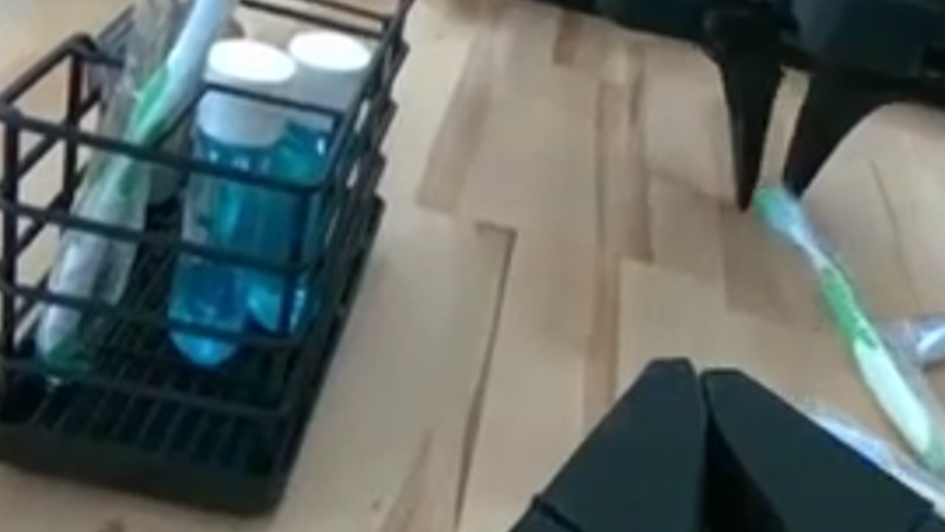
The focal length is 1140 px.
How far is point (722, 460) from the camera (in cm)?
8.8
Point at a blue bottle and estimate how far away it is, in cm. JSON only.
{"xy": [330, 57], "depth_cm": 30.7}
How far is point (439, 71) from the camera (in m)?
0.549
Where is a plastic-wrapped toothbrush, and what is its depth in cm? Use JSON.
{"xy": [929, 337], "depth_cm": 45.2}
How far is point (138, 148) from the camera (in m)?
0.242
